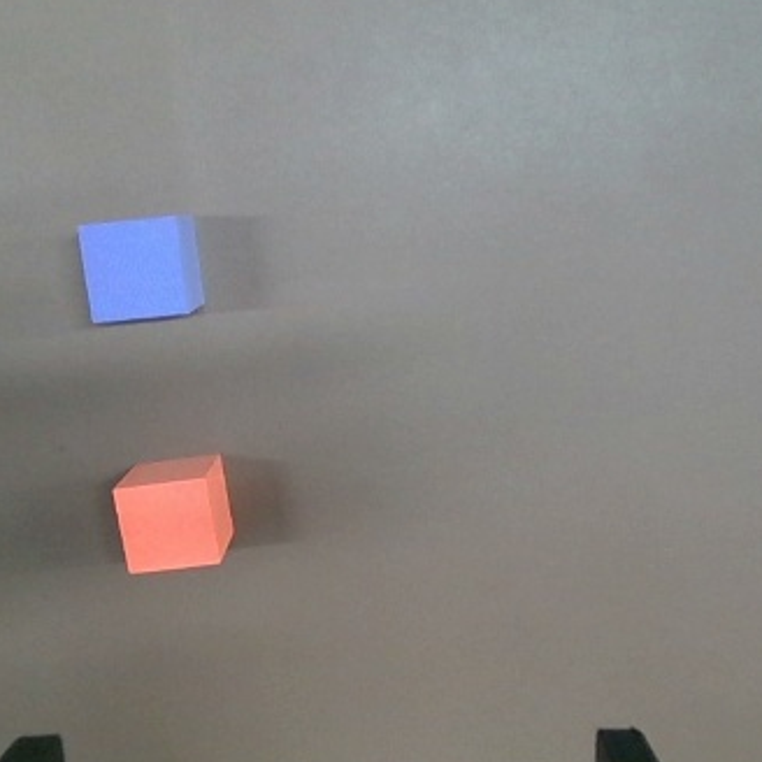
**Which side, left or right, should the arm veer to deliberately nudge the blue block at [140, 263]?**
left

**Measuring distance in pixels from the image's bottom edge, which of the orange block at [177, 526] or the blue block at [140, 263] is farther?**
the blue block

